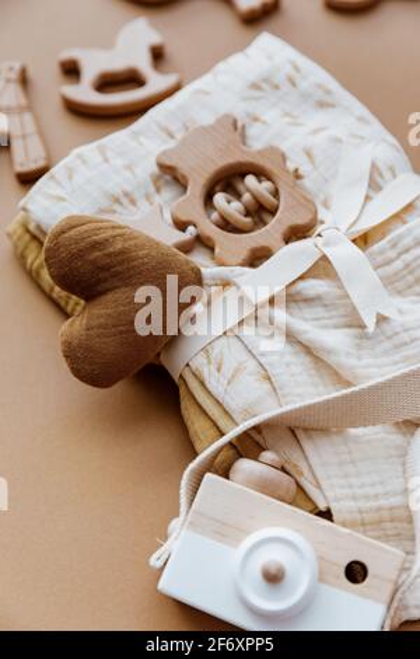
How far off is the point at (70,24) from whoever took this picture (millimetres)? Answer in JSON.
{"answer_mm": 845}

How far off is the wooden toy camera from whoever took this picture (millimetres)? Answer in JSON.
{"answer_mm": 584}

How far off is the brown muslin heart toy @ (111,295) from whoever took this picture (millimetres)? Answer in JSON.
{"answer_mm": 658}

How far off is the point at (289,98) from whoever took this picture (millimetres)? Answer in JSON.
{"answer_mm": 758}

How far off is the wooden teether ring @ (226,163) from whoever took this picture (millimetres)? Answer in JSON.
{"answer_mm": 719}

